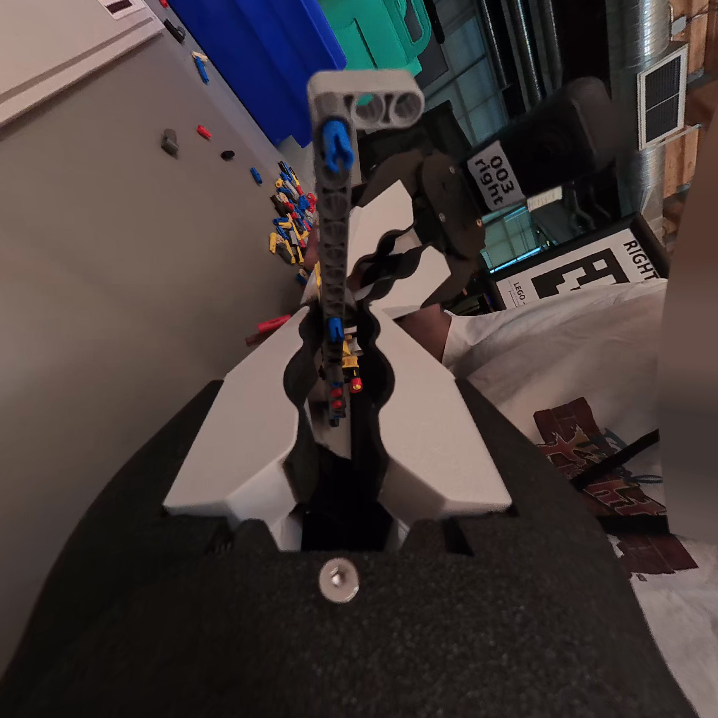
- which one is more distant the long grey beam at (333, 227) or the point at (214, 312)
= point at (214, 312)
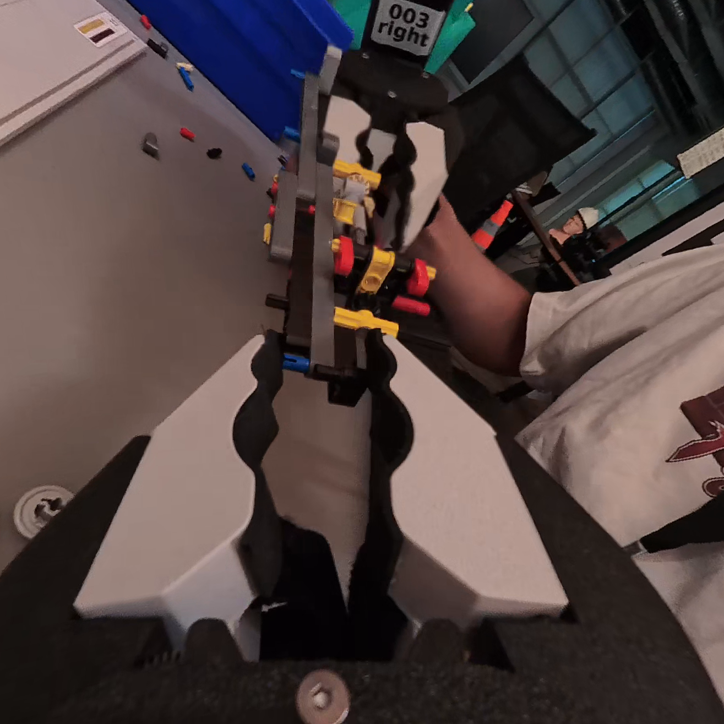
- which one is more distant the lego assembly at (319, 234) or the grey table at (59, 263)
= grey table
